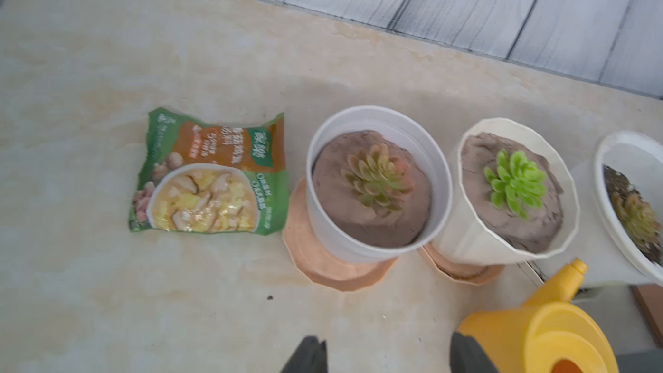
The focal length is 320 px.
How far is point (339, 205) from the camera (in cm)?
25.6
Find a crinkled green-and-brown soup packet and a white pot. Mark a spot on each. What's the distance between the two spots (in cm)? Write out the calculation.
Crinkled green-and-brown soup packet: pixel (212, 177), depth ~ 32.9 cm
White pot: pixel (383, 119), depth ~ 31.2 cm
Gap in the image plane ~ 18.5 cm
Depth gap = 32.9 - 31.2 = 1.7 cm
Distance = sqrt(gap in the image plane**2 + depth gap**2) = sqrt(18.5**2 + 1.7**2) = 18.6 cm
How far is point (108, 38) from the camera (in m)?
0.374
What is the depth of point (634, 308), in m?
0.449
